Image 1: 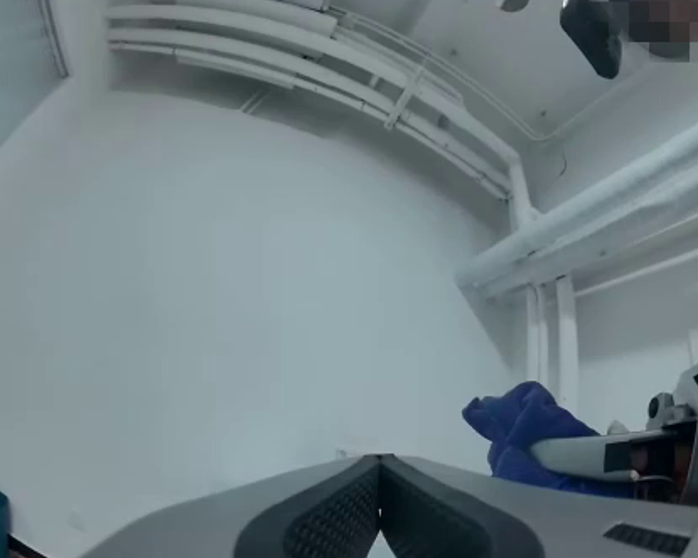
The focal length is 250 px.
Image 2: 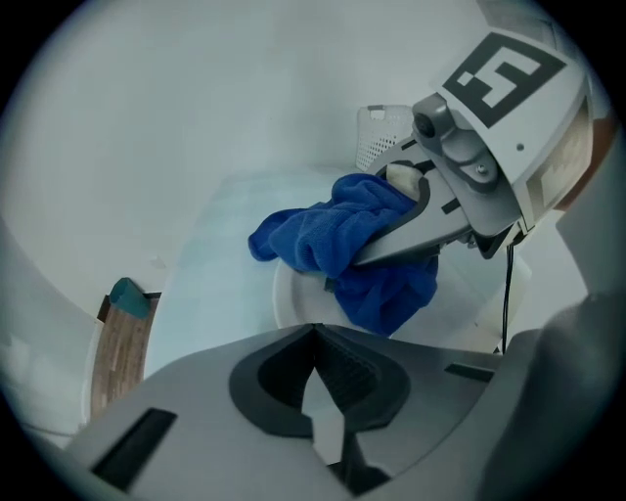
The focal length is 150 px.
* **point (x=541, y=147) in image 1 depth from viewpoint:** 150.6 cm.
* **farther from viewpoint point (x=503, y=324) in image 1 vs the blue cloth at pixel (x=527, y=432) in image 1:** Point (x=503, y=324) in image 1.
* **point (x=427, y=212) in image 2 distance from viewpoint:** 7.7 cm.
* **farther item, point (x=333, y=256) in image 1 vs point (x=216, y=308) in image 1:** Point (x=333, y=256) in image 1.
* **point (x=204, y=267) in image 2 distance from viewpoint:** 15.9 cm.
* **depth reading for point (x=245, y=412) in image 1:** 89.2 cm.
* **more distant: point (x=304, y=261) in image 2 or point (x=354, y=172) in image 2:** Point (x=354, y=172) in image 2.
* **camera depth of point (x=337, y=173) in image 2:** 43.6 cm.
